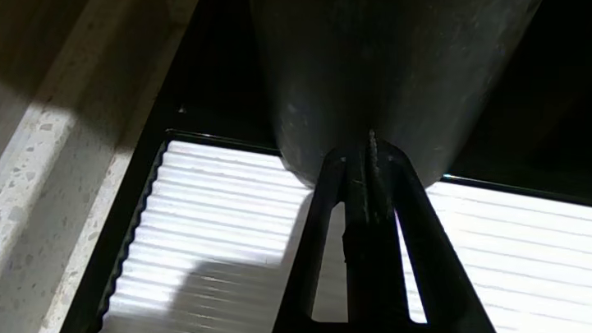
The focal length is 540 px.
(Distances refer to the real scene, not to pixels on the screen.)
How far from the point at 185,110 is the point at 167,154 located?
1.7 centimetres

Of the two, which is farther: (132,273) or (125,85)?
(125,85)

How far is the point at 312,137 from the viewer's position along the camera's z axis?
5.11 inches

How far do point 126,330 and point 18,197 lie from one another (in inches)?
3.09

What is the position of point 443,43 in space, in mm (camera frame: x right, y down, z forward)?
(27, -22, 97)

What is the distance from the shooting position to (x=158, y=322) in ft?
0.454

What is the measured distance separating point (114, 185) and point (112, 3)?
0.078 m

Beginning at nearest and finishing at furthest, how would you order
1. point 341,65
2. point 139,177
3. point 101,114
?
point 341,65 → point 139,177 → point 101,114

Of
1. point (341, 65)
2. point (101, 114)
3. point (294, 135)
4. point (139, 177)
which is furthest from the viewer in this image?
point (101, 114)

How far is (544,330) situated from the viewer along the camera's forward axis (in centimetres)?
13.4

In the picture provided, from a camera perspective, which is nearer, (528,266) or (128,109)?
(528,266)

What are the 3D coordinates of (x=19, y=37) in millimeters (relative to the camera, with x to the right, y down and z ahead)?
(-97, -45, 192)

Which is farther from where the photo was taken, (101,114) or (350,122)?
(101,114)

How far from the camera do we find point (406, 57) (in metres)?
0.099

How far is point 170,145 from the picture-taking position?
0.166 metres

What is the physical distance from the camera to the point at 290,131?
13.7cm

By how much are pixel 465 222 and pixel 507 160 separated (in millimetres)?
27

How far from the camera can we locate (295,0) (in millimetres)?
96

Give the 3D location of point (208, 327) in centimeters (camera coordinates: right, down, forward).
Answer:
(-2.3, 4.1, 13.7)

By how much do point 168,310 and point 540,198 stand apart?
110 millimetres

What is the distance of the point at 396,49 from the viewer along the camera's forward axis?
0.097 meters

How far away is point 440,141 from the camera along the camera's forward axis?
0.421 ft

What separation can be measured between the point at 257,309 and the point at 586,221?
3.80 inches
